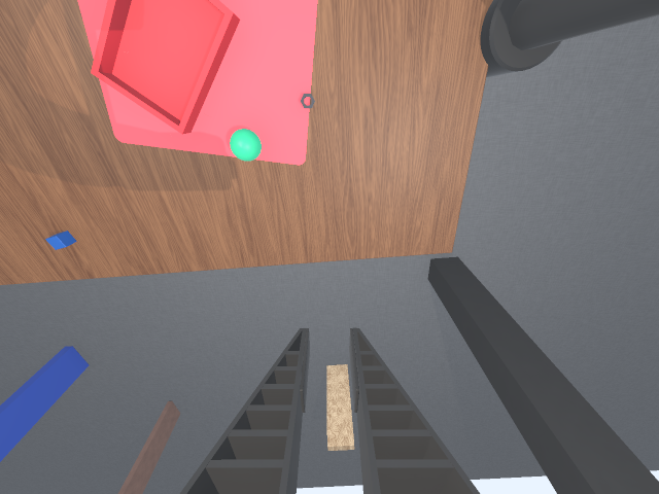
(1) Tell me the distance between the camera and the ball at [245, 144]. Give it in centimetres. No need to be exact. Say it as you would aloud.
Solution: thirty-one centimetres
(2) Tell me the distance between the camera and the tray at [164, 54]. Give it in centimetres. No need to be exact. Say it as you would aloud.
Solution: twenty-nine centimetres
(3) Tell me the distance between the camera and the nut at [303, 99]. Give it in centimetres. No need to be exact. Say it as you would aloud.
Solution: thirty-one centimetres
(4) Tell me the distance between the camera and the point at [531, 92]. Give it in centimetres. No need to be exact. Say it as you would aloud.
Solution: one hundred thirteen centimetres
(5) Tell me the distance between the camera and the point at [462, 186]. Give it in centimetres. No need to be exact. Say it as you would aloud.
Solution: thirty-eight centimetres
